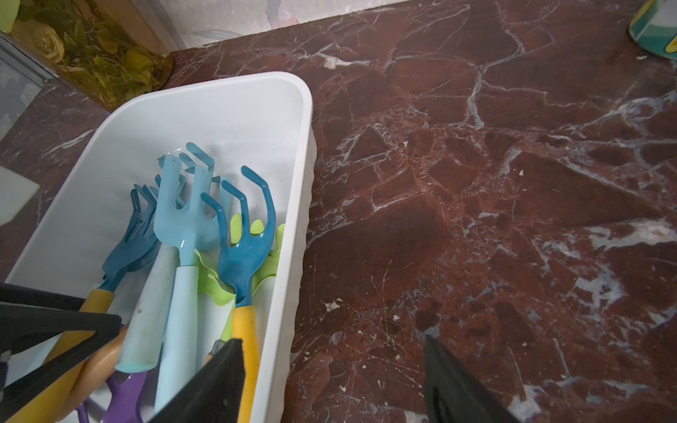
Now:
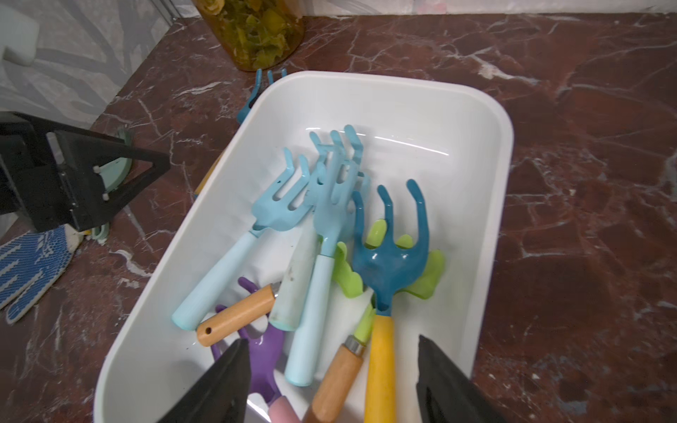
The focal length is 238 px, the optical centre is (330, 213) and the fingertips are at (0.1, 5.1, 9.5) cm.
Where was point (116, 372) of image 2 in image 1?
out of view
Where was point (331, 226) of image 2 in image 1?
[184, 233]
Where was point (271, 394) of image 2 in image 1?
out of view
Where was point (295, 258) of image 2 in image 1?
[145, 288]
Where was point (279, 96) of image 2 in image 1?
[121, 126]
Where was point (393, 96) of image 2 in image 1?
[229, 98]
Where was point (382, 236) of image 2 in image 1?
[240, 230]
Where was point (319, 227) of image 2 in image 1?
[168, 238]
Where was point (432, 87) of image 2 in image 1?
[251, 79]
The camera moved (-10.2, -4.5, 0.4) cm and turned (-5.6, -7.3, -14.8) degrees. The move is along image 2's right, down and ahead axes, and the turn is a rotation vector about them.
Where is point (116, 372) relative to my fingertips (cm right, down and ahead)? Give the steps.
In image 1: out of view, so can't triangulate
Estimated depth ≈ 18.9 cm
Right of the camera ≈ -17.1 cm
Down from the camera ≈ 11.8 cm
From the fingertips = (right, down, depth) − fingertips = (-17.1, 11.8, 18.9) − (0.1, 5.1, 9.5) = (-17.2, 6.7, 9.4) cm
Is that point where the fingertips would close? no
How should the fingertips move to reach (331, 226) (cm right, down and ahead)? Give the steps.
In image 1: (184, 233)
Lens distortion: small
Corrected for the turn = (184, 233) rotated by (5.6, 7.3, 14.8) degrees = (225, 178)
Shift in x = 225 − 331 = -106 px
Pixels from centre = 225 − 330 = -105 px
Depth = (focal length × move right − pixels from centre × move ahead) ÷ shift = (238 × (-10.2) − (-105) × 0.4) ÷ (-106) = (-2427.6 − (-42)) ÷ (-106) = -2385.6 ÷ (-106) = 22.5 cm
Right of the camera = (x − centre x) × depth ÷ focal length = (331 − 330) × 22.5 ÷ 238 = 0.1 cm
Down from the camera = (y − centre y) × depth ÷ focal length = (226 − 213) × 22.5 ÷ 238 = 1.2 cm
From the fingertips = (right, down, depth) − fingertips = (0.1, 1.2, 22.5) − (0.1, 5.1, 9.5) = (0.0, -3.9, 13.0) cm
Is that point where the fingertips would close? no
